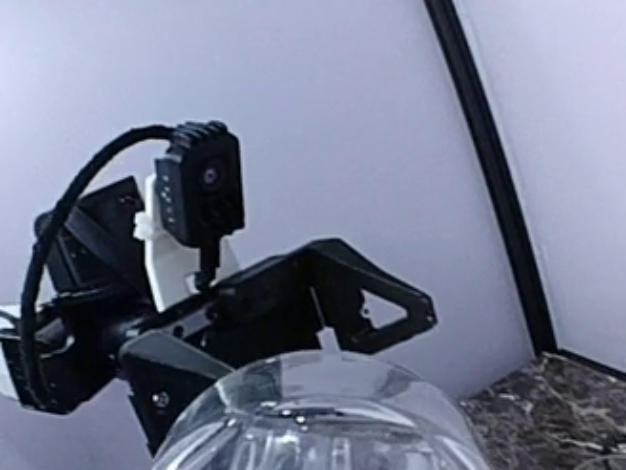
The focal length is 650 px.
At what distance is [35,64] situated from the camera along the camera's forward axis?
73.4 cm

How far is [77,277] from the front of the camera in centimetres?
36.3

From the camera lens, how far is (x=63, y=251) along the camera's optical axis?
362mm

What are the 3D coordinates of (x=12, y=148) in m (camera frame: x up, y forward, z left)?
(0.110, 0.735, 0.364)

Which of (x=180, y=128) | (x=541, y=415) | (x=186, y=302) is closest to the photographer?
(x=180, y=128)

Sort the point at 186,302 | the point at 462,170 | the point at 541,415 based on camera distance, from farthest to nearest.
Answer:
the point at 462,170 > the point at 541,415 > the point at 186,302

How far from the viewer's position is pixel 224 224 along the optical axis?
0.30 metres

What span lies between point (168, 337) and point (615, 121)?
61.2 cm

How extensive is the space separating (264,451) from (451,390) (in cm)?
91.8

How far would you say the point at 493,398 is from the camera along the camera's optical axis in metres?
0.89

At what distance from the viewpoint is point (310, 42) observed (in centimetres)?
84.8

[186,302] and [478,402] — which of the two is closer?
[186,302]

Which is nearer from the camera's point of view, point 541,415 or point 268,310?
point 268,310

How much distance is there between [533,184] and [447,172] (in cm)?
12.5

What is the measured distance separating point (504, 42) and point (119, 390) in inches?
26.76

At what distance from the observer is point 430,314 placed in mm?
300

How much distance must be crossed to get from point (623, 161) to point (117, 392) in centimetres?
68.7

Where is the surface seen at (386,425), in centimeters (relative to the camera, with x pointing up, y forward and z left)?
(-3.0, 10.0, -1.2)

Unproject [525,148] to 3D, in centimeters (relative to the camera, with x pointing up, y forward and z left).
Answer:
(12.3, 87.4, -29.5)

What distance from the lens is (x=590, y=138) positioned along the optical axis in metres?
0.74

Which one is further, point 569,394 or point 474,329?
point 474,329

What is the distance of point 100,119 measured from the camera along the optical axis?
2.519 ft

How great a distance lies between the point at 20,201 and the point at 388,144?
49.2cm
